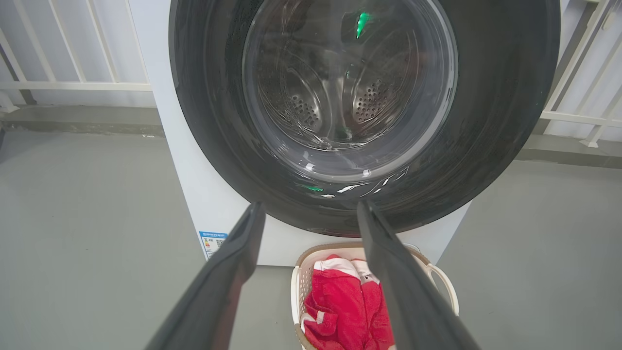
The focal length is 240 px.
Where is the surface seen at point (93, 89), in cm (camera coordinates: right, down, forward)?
(-113.9, -41.0, 118.4)

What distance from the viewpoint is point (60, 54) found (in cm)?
109.1

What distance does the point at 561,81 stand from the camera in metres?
1.230

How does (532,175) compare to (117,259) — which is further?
(532,175)

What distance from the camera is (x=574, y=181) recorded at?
1089 mm

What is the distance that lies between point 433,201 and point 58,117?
1823mm

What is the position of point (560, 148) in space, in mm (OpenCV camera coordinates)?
(1378, -108, 1258)

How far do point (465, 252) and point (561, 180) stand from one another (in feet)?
2.788

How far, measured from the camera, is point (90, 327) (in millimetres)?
500

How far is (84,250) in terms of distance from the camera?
0.676m

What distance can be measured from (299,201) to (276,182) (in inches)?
2.31

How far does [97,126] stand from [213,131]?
1290 mm

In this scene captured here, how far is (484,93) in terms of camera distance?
1.067ft

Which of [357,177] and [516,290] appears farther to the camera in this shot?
[516,290]

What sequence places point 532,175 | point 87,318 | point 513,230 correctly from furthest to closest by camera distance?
1. point 532,175
2. point 513,230
3. point 87,318

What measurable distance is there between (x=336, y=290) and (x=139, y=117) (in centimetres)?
133.1

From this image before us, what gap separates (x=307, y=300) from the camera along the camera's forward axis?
1.711 feet

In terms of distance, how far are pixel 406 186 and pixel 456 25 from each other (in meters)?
0.251

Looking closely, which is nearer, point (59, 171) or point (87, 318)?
point (87, 318)

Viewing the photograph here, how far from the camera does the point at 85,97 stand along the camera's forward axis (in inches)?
50.00

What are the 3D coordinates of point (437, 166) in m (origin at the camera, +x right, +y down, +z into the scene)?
(0.211, -0.004, 0.396)

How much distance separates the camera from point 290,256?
1.980 feet

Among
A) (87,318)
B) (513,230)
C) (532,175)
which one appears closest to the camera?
(87,318)
